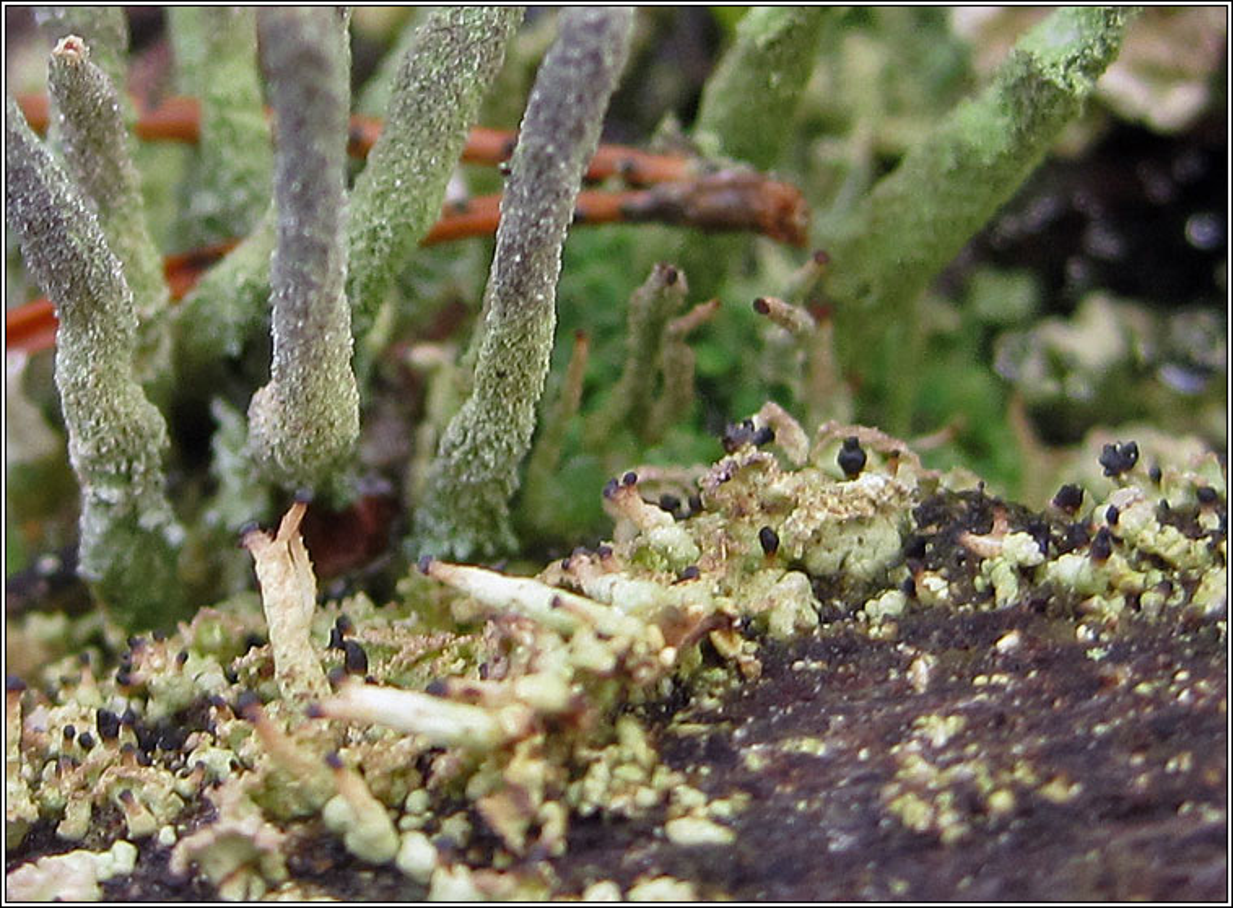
what depth is the upright lichen podetium at pixel (521, 287) at
Give it in centimeters. Number only.
Answer: 4.4
Can you tell how far the orange pine needle at pixel (480, 212) is from the camera (centimeters)? Number only.
Answer: 5.6
What's the distance to the point at (475, 62) from the camera position (centimeters)? Number only.
Answer: 4.6
Which object has the greater depth, the point at (861, 52) or the point at (1124, 554)?
Answer: point at (861, 52)
